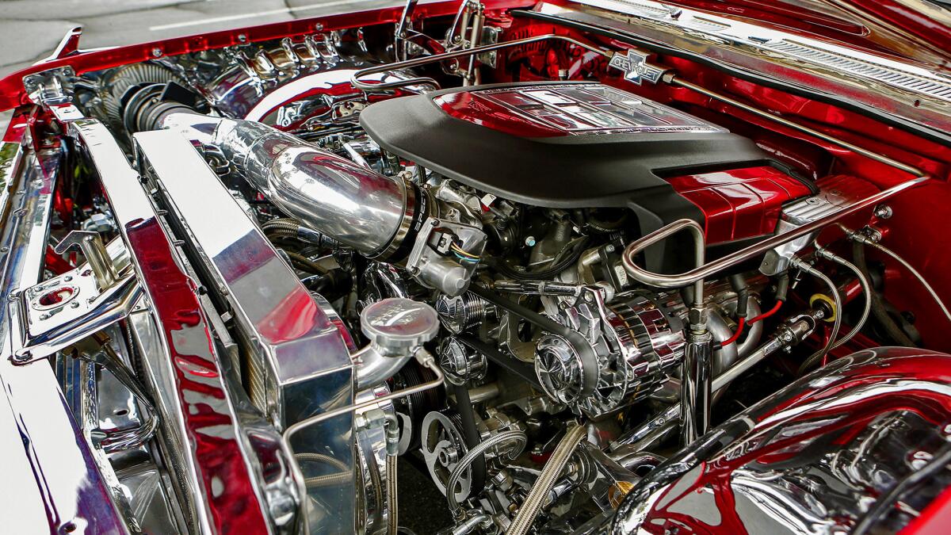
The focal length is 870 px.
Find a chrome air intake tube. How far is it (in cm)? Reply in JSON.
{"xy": [315, 184], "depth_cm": 113.7}
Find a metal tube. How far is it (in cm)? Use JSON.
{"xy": [759, 245], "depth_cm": 96.7}
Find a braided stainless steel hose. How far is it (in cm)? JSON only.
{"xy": [837, 309], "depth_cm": 112.0}
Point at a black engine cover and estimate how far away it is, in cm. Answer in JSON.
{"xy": [560, 147], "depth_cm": 107.7}
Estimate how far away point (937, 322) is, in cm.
114.9
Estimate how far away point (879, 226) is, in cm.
117.4
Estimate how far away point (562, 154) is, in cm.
107.1
